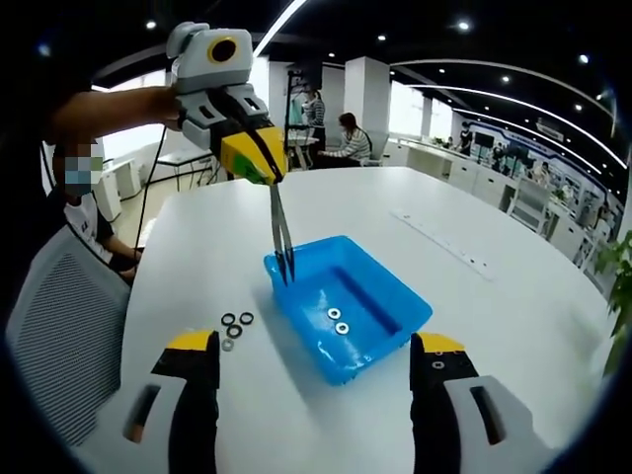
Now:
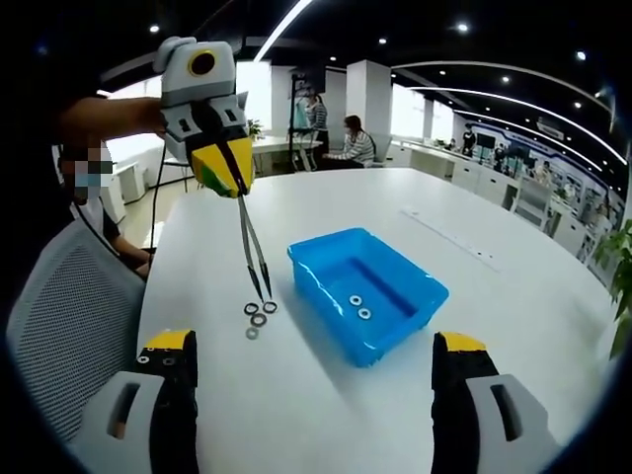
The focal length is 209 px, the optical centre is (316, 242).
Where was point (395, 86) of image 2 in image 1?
[394, 83]
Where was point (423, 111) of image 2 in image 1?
[421, 108]
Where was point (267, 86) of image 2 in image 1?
[266, 81]
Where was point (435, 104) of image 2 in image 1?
[434, 102]
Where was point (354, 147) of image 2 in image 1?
[349, 145]
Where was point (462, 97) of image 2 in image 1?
[461, 95]
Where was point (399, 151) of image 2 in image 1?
[396, 149]
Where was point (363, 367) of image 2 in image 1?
[337, 386]
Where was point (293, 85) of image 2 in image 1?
[289, 81]
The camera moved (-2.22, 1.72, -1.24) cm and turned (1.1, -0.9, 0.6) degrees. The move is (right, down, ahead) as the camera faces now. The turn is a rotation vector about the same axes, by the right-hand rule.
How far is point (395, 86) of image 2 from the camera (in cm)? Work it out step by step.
Match in image 1: (394, 83)
Lens distortion: too large to triangulate
Estimated depth ~ 384.1 cm
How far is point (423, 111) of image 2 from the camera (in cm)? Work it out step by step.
Match in image 1: (421, 108)
Lens distortion: too large to triangulate
Estimated depth ~ 435.8 cm
